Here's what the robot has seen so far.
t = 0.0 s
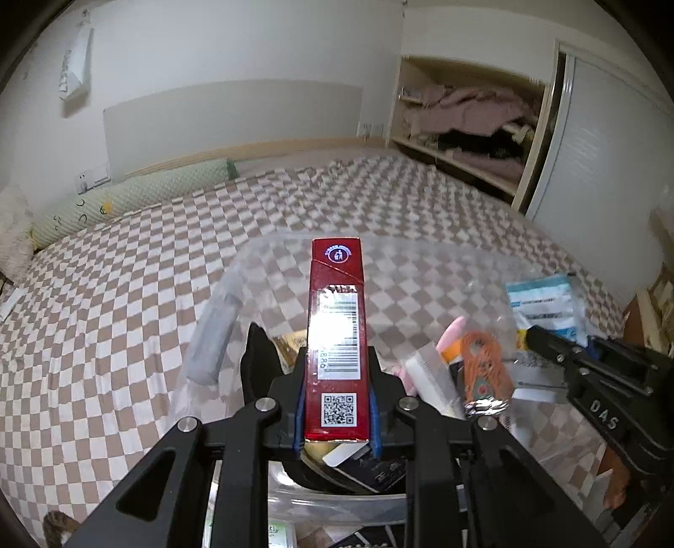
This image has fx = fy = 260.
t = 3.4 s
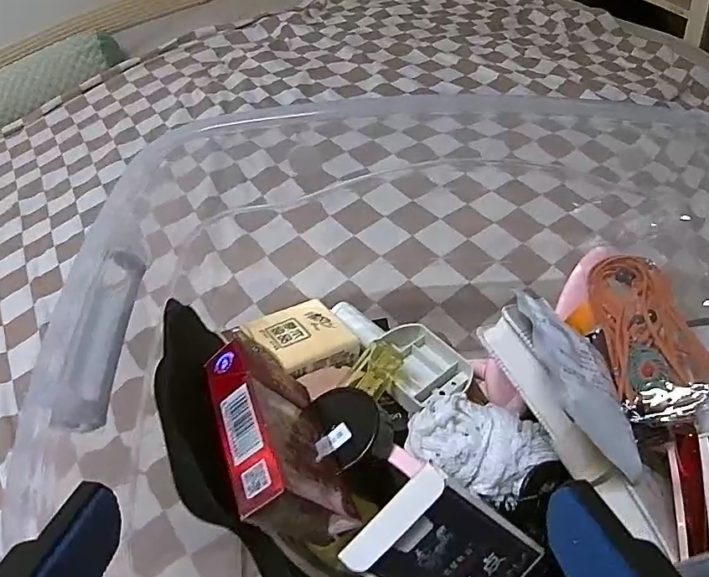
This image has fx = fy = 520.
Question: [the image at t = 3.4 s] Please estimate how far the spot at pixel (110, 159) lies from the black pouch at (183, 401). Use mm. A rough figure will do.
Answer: The actual distance between the spot at pixel (110, 159) and the black pouch at (183, 401) is close to 532mm.

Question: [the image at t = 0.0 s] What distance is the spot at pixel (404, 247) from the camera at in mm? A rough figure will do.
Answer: The z-distance from the camera to the spot at pixel (404, 247) is 283mm.

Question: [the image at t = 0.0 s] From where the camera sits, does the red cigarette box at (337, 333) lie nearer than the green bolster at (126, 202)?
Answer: yep

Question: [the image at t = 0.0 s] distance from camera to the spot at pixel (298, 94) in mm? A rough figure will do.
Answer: From where the picture was taken, the spot at pixel (298, 94) is about 884mm away.

